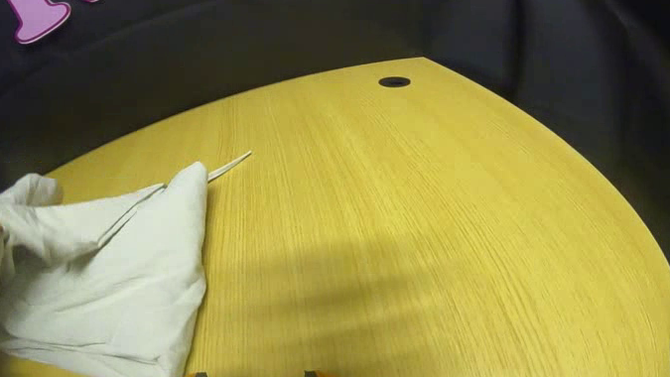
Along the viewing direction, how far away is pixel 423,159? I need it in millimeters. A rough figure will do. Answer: 347
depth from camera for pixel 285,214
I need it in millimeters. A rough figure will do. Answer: 304
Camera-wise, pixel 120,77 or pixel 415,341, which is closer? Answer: pixel 415,341
